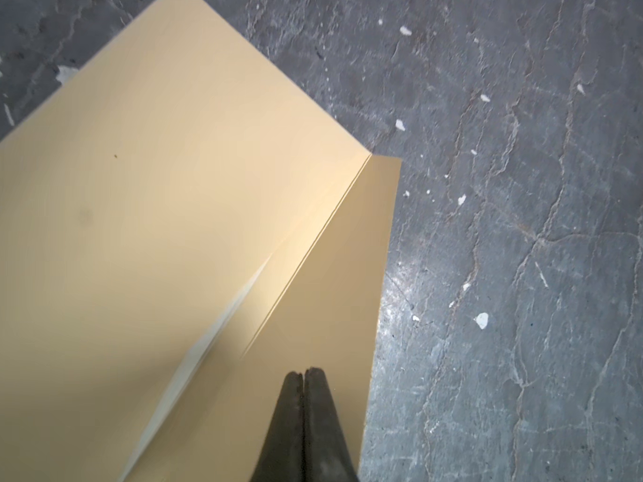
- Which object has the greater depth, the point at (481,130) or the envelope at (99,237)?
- As for the point at (481,130) and the envelope at (99,237), the farther away is the point at (481,130).
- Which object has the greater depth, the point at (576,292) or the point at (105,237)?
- As for the point at (576,292) and the point at (105,237), the farther away is the point at (576,292).
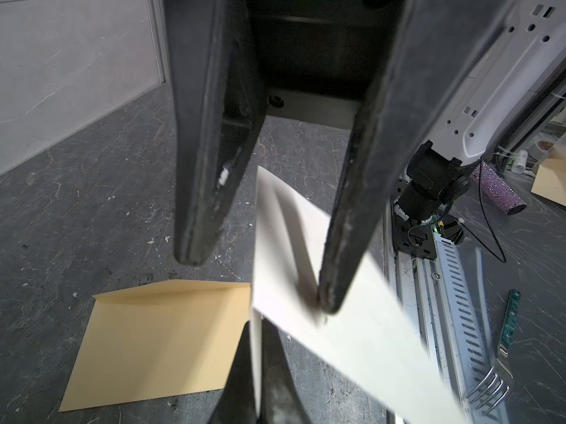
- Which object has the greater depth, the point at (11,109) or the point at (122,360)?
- As for the point at (11,109) and the point at (122,360), the farther away is the point at (11,109).
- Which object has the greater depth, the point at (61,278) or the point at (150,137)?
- As for the point at (61,278) and the point at (150,137), the farther away is the point at (150,137).
